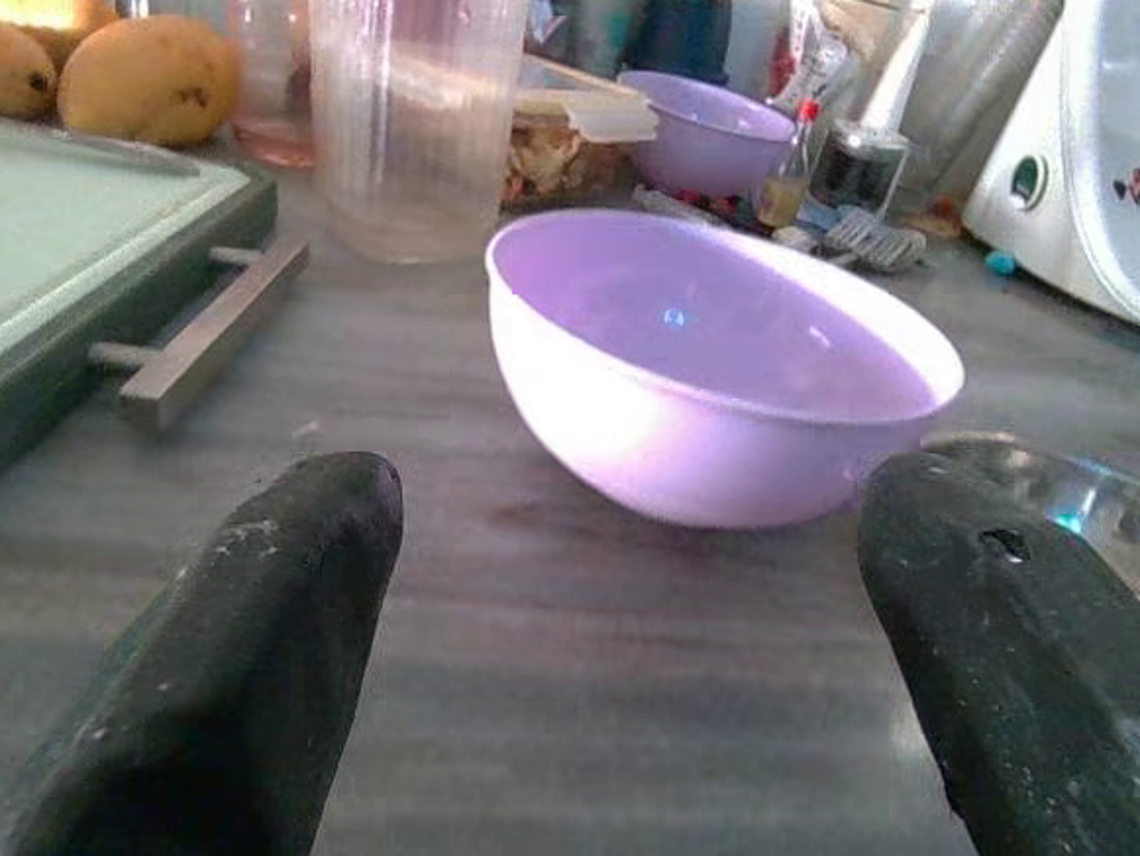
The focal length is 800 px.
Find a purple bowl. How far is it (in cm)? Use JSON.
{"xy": [711, 362], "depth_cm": 28.0}
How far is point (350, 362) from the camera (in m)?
0.280
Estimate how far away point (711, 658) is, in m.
0.196
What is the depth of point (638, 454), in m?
0.196
